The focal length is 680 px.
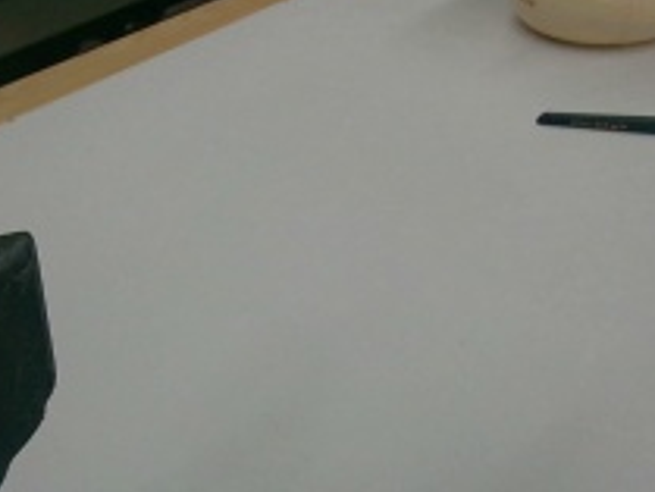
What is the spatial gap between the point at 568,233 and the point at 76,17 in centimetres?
173.1

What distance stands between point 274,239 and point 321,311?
48mm

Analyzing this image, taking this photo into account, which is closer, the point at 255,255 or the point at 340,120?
the point at 255,255

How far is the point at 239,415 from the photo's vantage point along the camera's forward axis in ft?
0.694

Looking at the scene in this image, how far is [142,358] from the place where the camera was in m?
0.236

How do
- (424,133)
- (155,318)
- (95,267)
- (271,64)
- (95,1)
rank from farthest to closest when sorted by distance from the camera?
(95,1)
(271,64)
(424,133)
(95,267)
(155,318)

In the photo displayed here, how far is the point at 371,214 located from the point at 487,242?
5.0cm

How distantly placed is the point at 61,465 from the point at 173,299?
7.6 centimetres

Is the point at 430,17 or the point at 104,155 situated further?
the point at 430,17

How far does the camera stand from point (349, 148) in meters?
0.327

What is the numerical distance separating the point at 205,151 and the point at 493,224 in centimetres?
14.9

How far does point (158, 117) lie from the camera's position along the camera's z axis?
0.377 metres

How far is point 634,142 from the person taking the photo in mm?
303

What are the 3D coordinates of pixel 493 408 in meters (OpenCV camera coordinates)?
(0.050, 0.049, 0.203)

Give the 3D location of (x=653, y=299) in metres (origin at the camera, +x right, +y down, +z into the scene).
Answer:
(0.110, 0.018, 0.230)

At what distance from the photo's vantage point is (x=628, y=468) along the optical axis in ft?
0.599

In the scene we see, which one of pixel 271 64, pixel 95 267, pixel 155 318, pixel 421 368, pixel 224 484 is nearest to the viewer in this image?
pixel 224 484

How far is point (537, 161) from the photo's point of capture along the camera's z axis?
0.983 ft

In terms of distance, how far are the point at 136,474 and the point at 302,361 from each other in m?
0.063

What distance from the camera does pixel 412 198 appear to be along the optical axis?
29.0cm

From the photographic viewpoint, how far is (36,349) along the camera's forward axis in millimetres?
85

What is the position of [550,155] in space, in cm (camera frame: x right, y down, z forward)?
(9.7, -3.9, 30.3)

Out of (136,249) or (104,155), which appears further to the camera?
(104,155)
